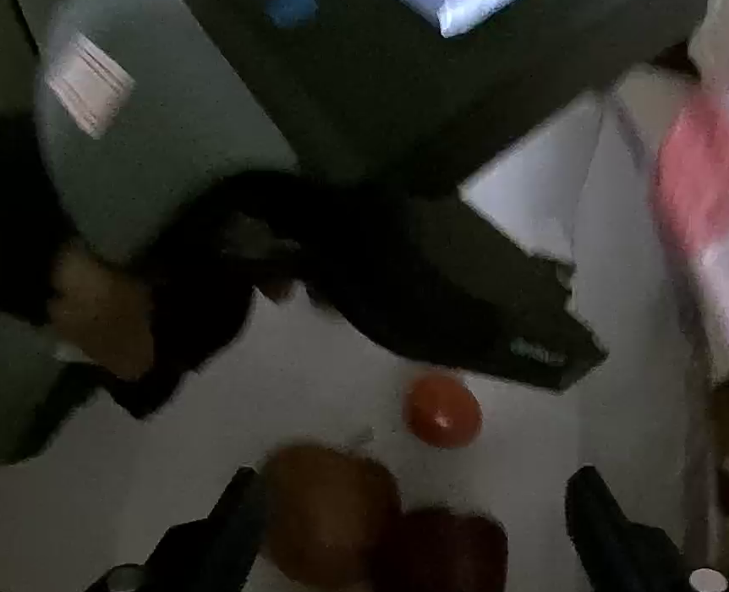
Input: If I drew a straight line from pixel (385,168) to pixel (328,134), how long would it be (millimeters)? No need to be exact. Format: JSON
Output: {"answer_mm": 12}
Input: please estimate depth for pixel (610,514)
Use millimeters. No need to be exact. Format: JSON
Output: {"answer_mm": 87}
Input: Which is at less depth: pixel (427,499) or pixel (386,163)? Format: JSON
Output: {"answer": "pixel (386,163)"}
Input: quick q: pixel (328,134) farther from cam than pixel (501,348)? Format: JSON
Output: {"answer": false}
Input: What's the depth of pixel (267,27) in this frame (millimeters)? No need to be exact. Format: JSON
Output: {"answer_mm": 93}
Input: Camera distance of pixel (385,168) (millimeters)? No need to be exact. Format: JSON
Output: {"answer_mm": 78}
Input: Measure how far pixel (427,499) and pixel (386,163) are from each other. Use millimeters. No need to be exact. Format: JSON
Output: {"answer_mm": 204}
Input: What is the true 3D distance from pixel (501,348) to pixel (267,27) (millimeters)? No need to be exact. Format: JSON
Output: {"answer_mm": 81}
